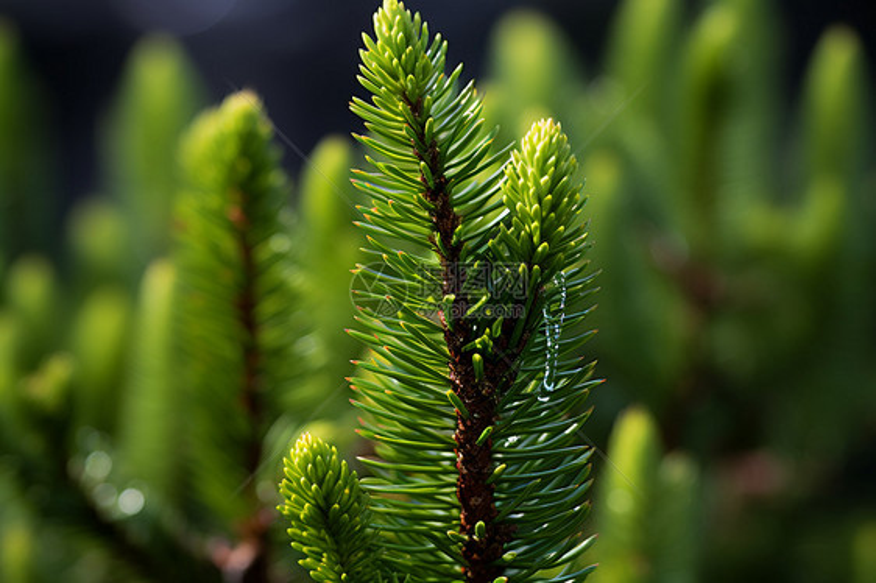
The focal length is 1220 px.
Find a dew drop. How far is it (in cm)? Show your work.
Pixel: (552, 339)
Opposite edges: (544, 401), (560, 272)
Apparent span = sqrt((560 - 544)^2 + (401 - 272)^2) = 130 px
True span ≈ 2.0 cm
Distance from the camera = focal length * true span / apparent span = 1220 * 2.0 / 130 = 18.8 cm
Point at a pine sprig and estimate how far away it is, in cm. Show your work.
Pixel: (236, 307)
Opposite edges: (231, 97), (254, 565)
Apparent span = sqrt((254 - 231)^2 + (565 - 97)^2) = 469 px
True span ≈ 9.7 cm
Distance from the camera = focal length * true span / apparent span = 1220 * 9.7 / 469 = 25.2 cm
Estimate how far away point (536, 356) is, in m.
0.184
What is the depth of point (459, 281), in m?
0.183
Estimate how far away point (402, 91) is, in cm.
17.7
